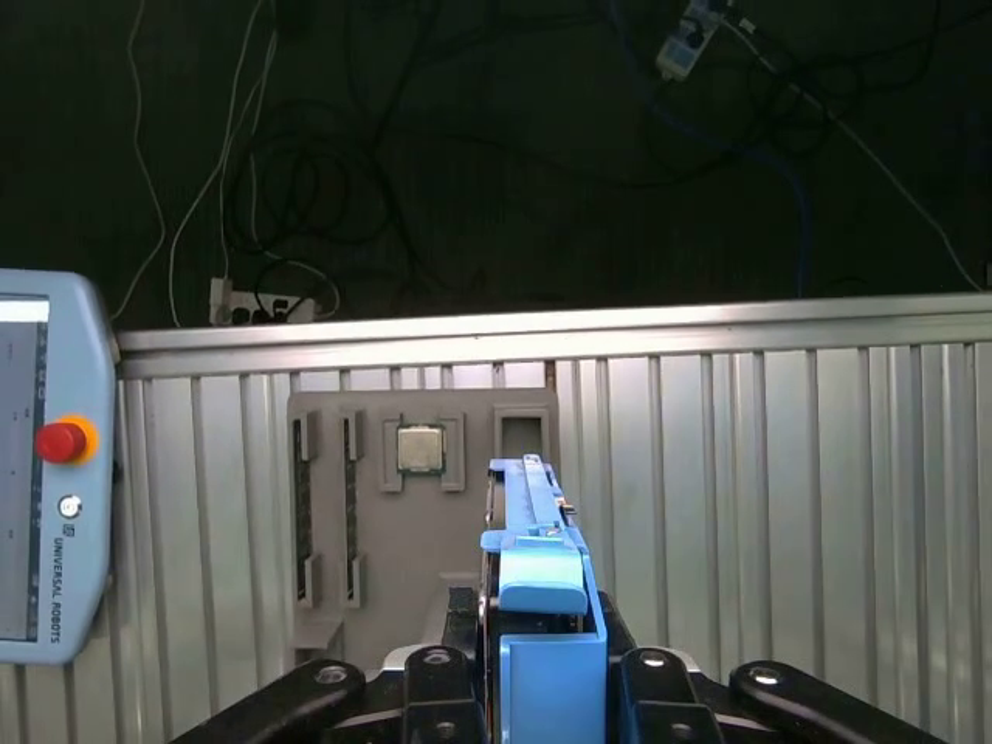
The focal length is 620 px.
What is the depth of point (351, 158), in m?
1.30
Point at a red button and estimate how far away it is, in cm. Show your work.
Location: (59, 442)
Opposite edges: (61, 422), (61, 462)
Apparent size = 462 - 422 = 40 px
Physical size: about 2.9 cm
Depth = focal length * physical size / apparent size = 620 * 2.9 / 40 = 45.0 cm
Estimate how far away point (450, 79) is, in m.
1.28
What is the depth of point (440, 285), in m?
1.30
